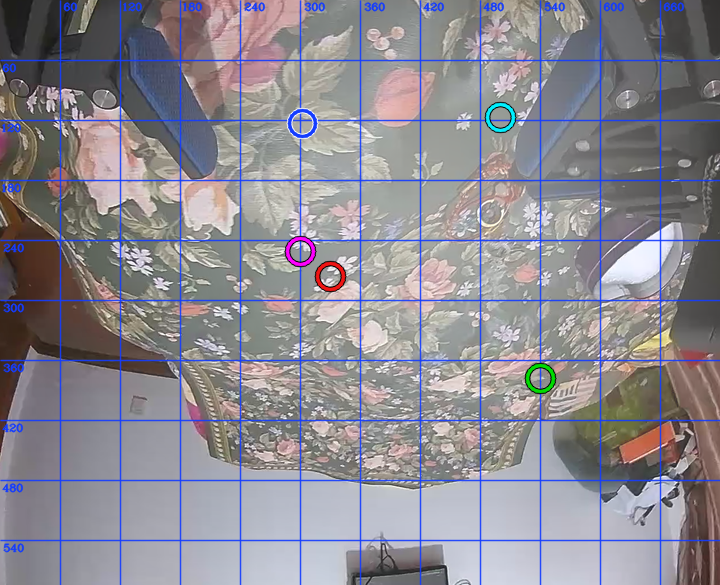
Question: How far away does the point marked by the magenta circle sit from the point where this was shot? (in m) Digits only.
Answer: 0.169

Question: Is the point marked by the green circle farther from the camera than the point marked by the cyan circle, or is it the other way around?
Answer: point marked by the green circle

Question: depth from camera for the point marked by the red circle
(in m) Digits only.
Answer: 0.195

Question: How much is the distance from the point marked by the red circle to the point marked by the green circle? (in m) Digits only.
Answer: 0.312

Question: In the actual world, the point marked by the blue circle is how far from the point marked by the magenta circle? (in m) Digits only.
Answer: 0.063

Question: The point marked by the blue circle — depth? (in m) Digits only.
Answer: 0.126

